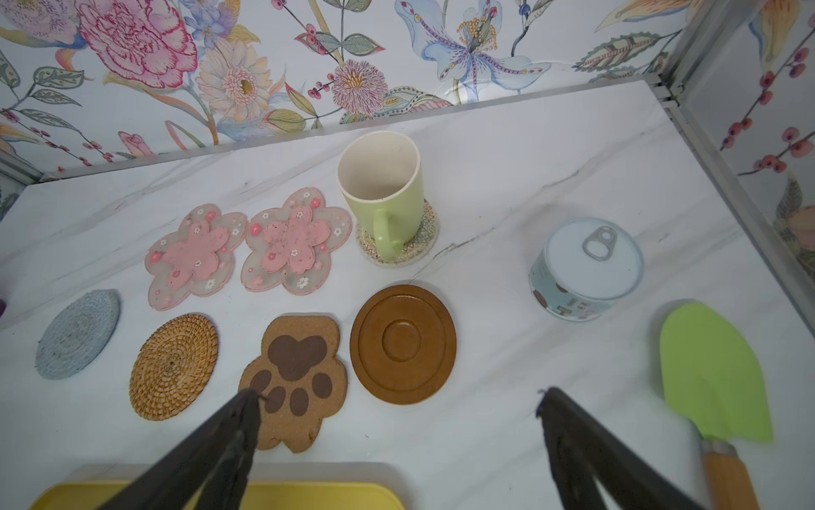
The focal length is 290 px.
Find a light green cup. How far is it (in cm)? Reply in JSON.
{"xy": [380, 163], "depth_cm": 30.2}
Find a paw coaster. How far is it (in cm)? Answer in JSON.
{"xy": [298, 376], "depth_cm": 29.5}
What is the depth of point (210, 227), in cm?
42.0
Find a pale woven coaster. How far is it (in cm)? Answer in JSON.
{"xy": [174, 365], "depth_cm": 32.8}
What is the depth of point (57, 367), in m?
0.354
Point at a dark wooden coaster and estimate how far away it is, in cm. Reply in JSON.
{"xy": [403, 333], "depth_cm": 29.4}
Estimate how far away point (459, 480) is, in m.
0.238
